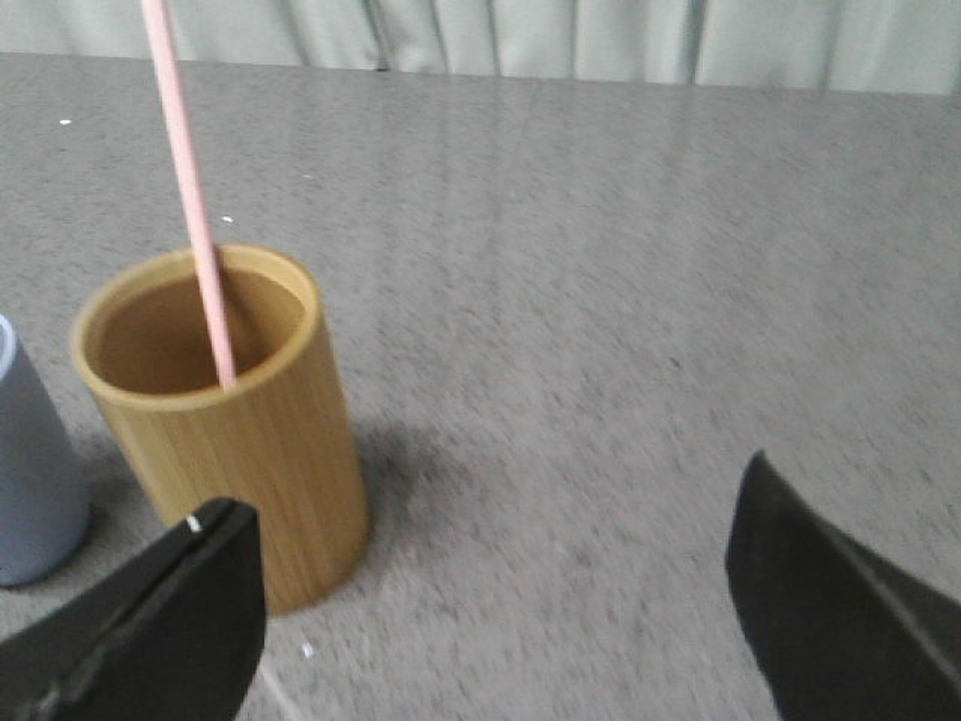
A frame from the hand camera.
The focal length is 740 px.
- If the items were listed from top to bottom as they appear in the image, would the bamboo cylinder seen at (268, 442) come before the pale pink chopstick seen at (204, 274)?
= no
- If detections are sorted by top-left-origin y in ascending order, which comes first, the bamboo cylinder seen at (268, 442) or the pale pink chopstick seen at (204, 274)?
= the pale pink chopstick
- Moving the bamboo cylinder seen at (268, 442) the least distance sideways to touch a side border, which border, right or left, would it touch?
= left
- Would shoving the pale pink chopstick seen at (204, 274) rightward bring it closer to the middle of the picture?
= yes
